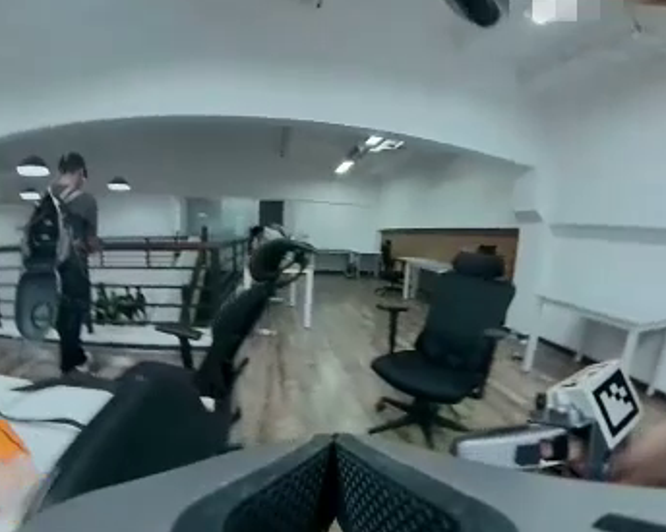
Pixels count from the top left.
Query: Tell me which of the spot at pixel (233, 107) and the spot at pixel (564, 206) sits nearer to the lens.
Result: It's the spot at pixel (233, 107).
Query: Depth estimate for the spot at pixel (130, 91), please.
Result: Maybe 6.9 feet.
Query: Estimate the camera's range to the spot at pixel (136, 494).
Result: Depth: 0.2 feet.
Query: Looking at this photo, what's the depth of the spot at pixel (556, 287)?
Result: I'd say 9.7 feet.
